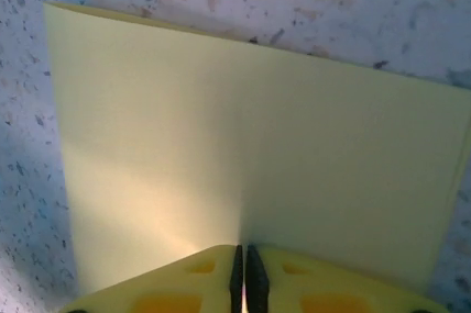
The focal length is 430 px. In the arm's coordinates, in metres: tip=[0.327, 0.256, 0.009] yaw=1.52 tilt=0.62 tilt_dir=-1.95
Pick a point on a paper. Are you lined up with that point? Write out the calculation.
Paper: pixel (203, 141)
Where the gripper would land, going straight down: (249, 266)
Offset right in the image ~ -0.010 m
Offset up in the image ~ 0.028 m
Image right, in the arm's axes = (cos(yaw), sin(yaw)) = (cos(1.52), sin(1.52)) = (0.051, 0.999)
Image up, in the arm's axes = (-sin(yaw), cos(yaw)) = (-0.999, 0.051)
Move = offset right * image right + offset up * image up = -0.010 * (0.051, 0.999) + 0.028 * (-0.999, 0.051) = (-0.028, -0.009) m
Goal = tip + move = (0.327, 0.256) + (-0.028, -0.009) = (0.299, 0.247) m
Distance to move = sqrt((-0.028)**2 + (-0.009)**2) = 0.029 m
Lined up (within 0.02 m)? 0.029 >= 0.02, so no
